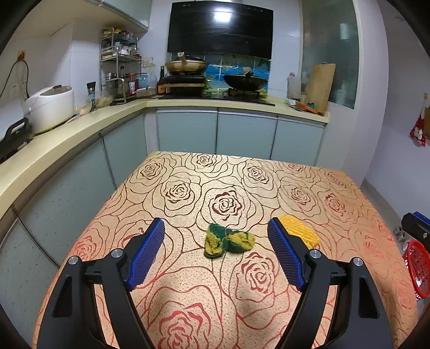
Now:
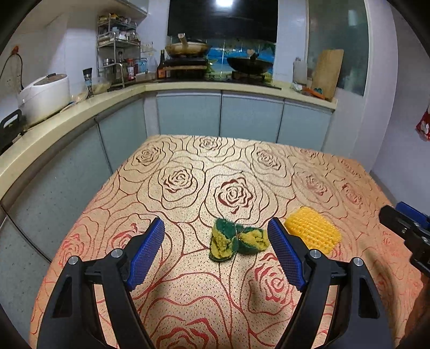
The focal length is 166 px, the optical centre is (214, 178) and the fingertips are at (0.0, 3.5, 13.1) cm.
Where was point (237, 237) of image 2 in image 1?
[227, 238]
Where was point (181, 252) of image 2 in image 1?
[181, 250]
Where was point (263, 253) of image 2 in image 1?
[249, 252]
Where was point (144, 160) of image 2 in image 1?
[148, 174]
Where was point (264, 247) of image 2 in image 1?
[250, 247]
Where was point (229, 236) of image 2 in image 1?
[219, 237]
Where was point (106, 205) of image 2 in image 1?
[116, 212]
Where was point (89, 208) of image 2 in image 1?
[100, 214]
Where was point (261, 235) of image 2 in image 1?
[246, 236]
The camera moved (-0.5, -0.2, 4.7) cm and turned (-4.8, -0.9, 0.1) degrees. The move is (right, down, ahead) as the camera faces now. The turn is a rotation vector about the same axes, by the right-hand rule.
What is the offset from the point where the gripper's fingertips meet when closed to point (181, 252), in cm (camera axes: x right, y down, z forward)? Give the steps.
Match in image 1: (181, 250)
Lens distortion: small
Corrected for the turn = (181, 250) rotated by (4.8, 0.9, -0.1) degrees = (185, 234)
Disparity in y = 234 - 252 = -18 px
Pixels from centre = 234 - 178 = 56 px
Depth = (focal length · move down - pixels from centre · move ahead) / disparity = (166 · (-0.2) - 56 · 4.7) / (-18) = (-33.2 - 263.2) / (-18) = -296.4 / (-18) = 16.5 cm
Right of the camera ≈ -3.6 cm
Down from the camera ≈ 8.0 cm
From the fingertips = (right, down, depth) - fingertips = (-3.6, 8.0, 16.5) - (0.0, 3.5, 13.1) = (-3.6, 4.5, 3.4) cm
Between the fingers? no
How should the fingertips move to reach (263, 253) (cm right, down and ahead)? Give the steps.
Match in image 1: (249, 252)
Lens distortion: large, but it has little effect on this depth
Corrected for the turn = (249, 252) rotated by (4.8, 0.9, -0.1) degrees = (251, 236)
Disparity in y = 236 - 253 = -17 px
Pixels from centre = 236 - 178 = 58 px
Depth = (focal length · move down - pixels from centre · move ahead) / disparity = (166 · (-0.2) - 58 · 4.7) / (-17) = (-33.2 - 272.6) / (-17) = -305.8 / (-17) = 18.0 cm
Right of the camera ≈ 5.9 cm
Down from the camera ≈ 9.1 cm
From the fingertips = (right, down, depth) - fingertips = (5.9, 9.1, 18.0) - (0.0, 3.5, 13.1) = (5.9, 5.6, 4.9) cm
Between the fingers? no
